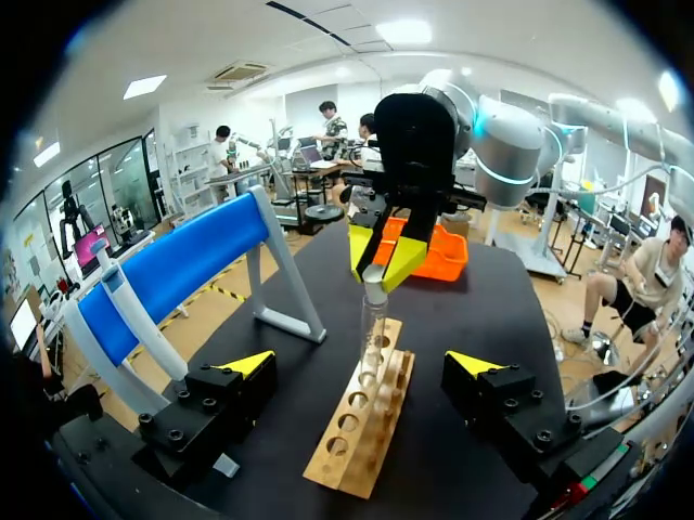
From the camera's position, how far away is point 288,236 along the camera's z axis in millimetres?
2599

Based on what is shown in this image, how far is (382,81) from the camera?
3.72m

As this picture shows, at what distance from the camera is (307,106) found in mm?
4747

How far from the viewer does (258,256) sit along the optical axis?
1.192 feet

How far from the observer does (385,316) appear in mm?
184

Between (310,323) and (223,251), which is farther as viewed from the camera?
(310,323)

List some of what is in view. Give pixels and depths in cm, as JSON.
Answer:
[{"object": "stopper", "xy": [373, 280], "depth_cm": 16.0}, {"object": "tube", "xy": [371, 337], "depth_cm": 19.5}]

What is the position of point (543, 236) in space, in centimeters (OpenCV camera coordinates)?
(194.6, -35.6, 181.1)

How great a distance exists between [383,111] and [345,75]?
520.0cm

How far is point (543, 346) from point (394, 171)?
449 mm

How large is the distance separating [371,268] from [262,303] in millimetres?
345

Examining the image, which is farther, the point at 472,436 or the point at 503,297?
the point at 503,297

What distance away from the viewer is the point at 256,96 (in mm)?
4097

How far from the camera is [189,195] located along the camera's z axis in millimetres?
3215

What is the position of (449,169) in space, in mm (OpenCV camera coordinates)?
(80, -88, 176)

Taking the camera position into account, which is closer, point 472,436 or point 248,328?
point 472,436

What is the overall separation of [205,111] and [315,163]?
3.45 metres

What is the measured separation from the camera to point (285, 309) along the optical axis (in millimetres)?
472
